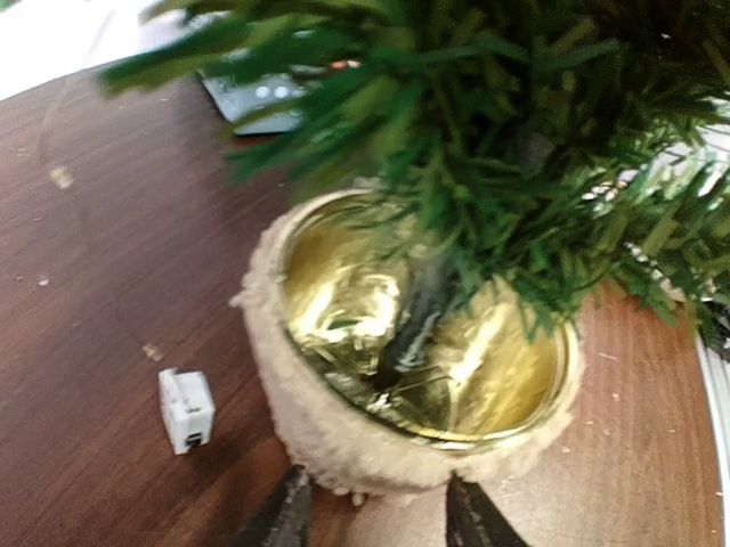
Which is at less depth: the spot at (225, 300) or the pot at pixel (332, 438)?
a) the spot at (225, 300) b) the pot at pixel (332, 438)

b

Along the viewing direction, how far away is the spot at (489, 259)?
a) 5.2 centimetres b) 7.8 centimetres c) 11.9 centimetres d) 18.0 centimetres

b

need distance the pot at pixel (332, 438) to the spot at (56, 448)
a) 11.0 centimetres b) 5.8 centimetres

a

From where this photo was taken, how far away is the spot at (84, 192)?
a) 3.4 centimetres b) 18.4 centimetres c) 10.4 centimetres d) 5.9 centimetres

b

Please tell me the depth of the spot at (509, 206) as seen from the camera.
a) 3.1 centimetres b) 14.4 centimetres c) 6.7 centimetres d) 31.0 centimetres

c

